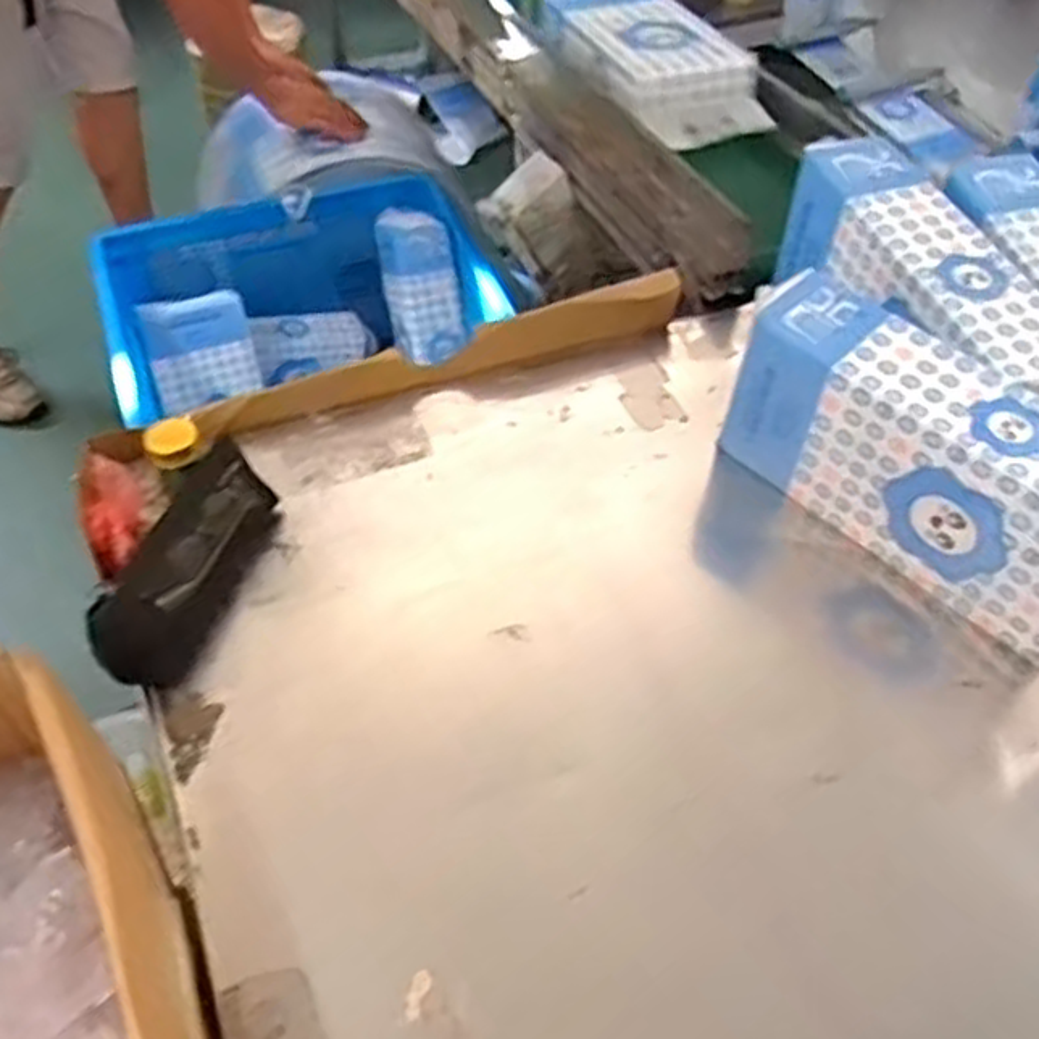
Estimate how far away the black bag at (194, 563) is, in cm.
82.2
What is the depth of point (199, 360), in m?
1.605
